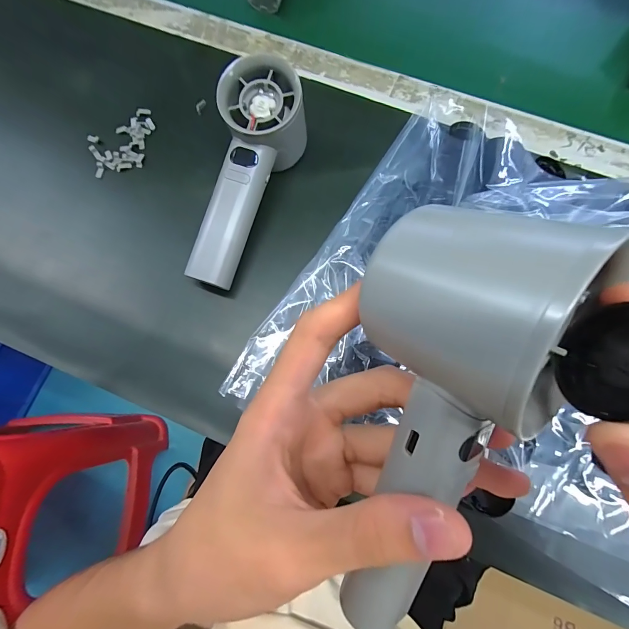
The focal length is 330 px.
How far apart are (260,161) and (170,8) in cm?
23.0

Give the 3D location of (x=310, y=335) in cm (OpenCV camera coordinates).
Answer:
(-0.1, 0.8, 12.4)

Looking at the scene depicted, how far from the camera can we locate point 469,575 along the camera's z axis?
1.329 ft

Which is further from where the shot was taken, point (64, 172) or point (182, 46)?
point (182, 46)

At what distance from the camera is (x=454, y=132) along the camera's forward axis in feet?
0.879

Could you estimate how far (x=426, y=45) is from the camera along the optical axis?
61.2cm

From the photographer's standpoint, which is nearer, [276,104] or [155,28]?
[276,104]

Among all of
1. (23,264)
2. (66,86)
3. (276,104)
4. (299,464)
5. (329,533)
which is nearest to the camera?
(329,533)

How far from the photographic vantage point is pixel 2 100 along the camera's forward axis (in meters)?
0.314

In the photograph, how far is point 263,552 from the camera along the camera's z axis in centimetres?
11.0

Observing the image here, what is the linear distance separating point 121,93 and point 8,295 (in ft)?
0.640

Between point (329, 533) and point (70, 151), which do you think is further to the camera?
point (70, 151)

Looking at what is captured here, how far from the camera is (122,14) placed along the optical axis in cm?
32.0

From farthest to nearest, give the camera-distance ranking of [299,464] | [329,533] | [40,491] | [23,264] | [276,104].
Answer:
[40,491]
[23,264]
[276,104]
[299,464]
[329,533]

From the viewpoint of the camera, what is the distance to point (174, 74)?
11.92 inches

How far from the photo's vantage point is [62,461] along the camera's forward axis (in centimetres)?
57.0

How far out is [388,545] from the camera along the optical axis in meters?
0.101

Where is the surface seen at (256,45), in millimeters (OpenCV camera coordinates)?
(-55, -253, 313)

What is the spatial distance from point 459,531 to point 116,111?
37.5cm

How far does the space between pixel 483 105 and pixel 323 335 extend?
0.968 ft

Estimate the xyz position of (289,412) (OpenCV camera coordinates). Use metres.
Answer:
(-0.009, 0.037, 0.126)

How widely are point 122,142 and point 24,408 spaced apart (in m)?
0.967
